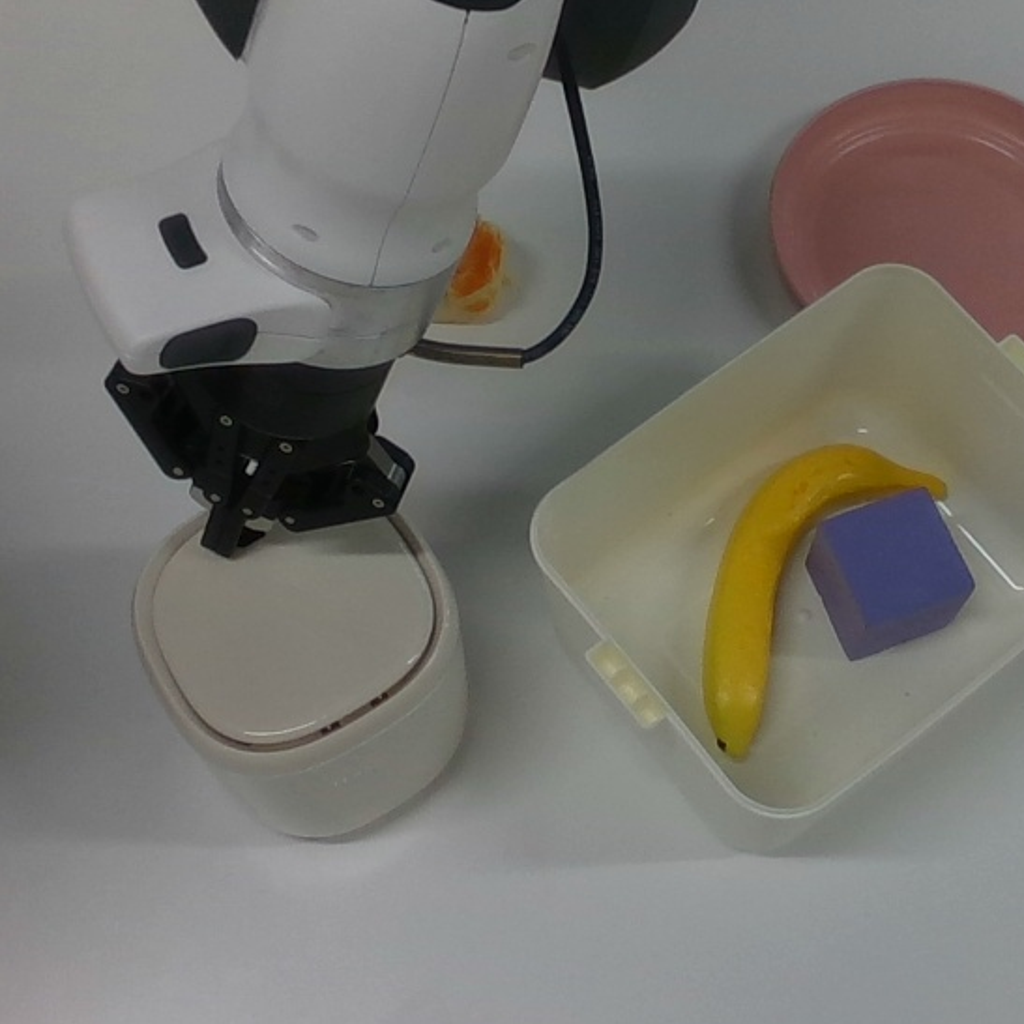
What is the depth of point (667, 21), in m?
0.595
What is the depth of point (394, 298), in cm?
55.5
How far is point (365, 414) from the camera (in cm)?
63.7
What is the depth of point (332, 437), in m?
0.631
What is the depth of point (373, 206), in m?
0.515
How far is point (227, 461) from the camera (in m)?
0.674
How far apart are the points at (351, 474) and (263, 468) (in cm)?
3.5
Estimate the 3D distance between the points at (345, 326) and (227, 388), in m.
0.073
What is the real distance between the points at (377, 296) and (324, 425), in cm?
8.8
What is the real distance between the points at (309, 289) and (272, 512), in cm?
18.7
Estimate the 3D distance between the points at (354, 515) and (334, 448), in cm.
4.0
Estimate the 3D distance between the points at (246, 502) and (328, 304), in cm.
17.5
